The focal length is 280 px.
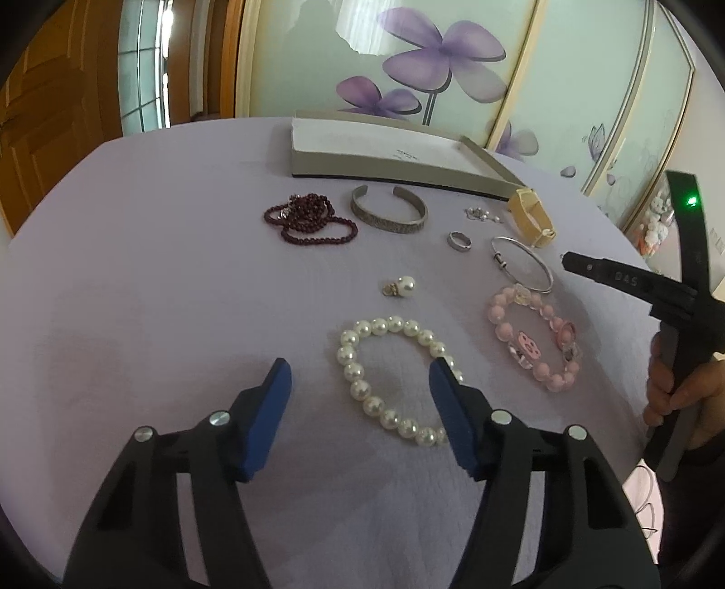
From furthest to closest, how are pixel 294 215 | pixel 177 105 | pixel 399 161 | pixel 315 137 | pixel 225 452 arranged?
1. pixel 177 105
2. pixel 315 137
3. pixel 399 161
4. pixel 294 215
5. pixel 225 452

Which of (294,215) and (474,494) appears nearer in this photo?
(474,494)

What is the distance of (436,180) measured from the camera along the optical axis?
0.273m

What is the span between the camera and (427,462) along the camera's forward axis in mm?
107

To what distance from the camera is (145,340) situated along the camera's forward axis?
4.54 inches

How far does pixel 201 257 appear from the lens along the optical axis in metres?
0.159

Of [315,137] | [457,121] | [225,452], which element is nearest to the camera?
[225,452]

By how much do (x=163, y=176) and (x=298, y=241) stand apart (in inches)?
7.64

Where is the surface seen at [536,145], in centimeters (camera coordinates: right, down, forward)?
(72.8, -62.6, 86.1)

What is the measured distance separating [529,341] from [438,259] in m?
0.089

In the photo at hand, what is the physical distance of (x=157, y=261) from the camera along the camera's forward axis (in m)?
0.150

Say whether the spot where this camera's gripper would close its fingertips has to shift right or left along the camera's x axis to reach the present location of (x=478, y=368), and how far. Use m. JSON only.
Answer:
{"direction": "right", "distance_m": 0.067}

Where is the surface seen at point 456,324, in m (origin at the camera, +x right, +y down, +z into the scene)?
(0.058, 0.018, 0.163)

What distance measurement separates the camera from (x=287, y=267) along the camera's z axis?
167 millimetres

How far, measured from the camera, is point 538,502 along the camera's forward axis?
0.310ft

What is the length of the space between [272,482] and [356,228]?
17.0 cm

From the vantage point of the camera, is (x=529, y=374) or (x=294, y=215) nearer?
(x=529, y=374)

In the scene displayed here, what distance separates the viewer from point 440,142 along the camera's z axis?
407 mm

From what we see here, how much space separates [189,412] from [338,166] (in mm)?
232

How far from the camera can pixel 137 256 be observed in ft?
0.488

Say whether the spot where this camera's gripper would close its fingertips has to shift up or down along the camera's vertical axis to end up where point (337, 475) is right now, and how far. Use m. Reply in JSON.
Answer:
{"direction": "down", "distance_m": 0.040}

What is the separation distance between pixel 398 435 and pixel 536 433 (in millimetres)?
63

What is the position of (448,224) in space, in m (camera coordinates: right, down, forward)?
(0.079, -0.065, 0.238)

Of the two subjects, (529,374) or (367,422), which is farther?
(529,374)

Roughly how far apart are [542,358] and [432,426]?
0.324ft

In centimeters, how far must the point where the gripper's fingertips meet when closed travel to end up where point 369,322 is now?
2.8

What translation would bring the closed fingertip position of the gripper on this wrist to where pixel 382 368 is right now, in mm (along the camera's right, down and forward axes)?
(10, 1, 4)
